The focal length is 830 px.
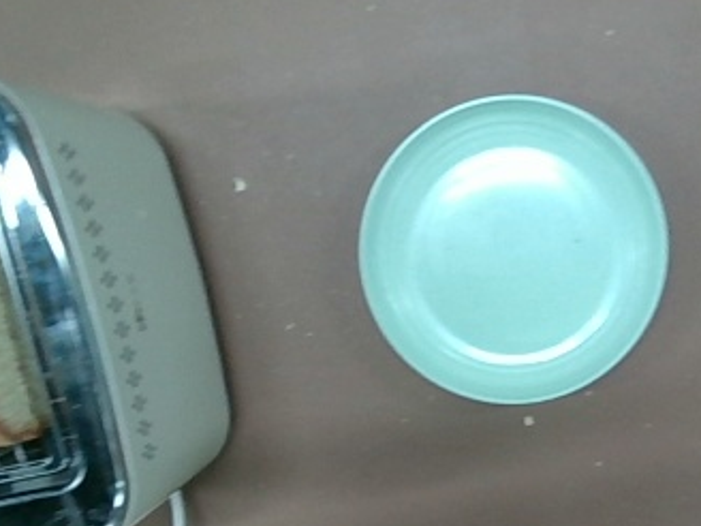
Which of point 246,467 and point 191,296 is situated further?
point 246,467

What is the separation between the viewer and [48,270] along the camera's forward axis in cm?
41.8

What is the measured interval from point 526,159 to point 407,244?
0.316ft

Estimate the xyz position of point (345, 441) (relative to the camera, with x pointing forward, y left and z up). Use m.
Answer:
(0.584, 0.004, -0.126)

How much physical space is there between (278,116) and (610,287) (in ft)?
0.814

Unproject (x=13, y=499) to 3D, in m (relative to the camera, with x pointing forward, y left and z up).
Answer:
(0.425, 0.165, -0.117)

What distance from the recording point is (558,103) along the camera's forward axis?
521 mm

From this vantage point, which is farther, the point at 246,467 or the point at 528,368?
the point at 246,467

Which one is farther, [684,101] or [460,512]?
[460,512]

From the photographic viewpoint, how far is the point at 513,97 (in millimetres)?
526

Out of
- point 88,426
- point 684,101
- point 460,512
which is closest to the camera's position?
point 88,426

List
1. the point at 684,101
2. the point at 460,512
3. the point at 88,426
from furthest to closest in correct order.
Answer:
the point at 460,512
the point at 684,101
the point at 88,426

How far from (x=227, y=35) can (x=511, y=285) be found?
24.9 centimetres

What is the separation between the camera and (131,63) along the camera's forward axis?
0.593 m

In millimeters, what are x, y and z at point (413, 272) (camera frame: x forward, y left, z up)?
(558, -43, -7)

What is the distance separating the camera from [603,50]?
1.766 feet

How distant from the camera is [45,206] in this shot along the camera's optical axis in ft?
1.378

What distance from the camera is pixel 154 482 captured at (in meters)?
0.459

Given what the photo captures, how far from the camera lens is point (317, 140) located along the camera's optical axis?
0.575 metres

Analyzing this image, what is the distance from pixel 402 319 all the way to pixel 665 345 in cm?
18.1

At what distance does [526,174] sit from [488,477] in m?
0.212

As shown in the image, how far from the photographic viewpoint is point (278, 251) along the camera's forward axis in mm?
584

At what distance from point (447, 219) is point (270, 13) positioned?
6.93 inches
